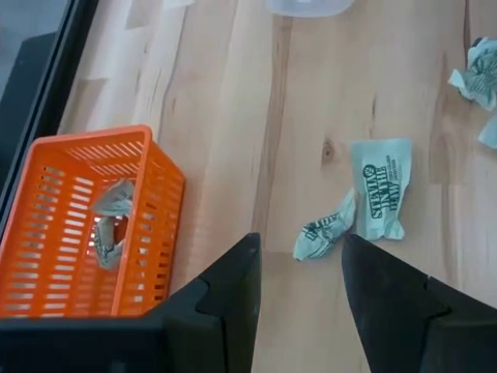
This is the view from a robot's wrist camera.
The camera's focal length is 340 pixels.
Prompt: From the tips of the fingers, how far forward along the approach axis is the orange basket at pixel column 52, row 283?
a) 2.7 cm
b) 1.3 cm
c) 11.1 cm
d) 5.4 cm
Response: c

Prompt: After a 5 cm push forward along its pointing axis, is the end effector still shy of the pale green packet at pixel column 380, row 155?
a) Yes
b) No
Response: a

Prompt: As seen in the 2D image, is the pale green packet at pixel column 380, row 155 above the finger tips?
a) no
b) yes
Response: b

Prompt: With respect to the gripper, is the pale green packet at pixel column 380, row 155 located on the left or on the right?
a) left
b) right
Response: b

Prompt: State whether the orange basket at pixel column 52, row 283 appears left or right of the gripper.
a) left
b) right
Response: a

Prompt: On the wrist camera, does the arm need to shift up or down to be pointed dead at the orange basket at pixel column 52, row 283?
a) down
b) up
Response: a

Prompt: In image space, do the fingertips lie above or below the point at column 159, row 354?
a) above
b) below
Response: a

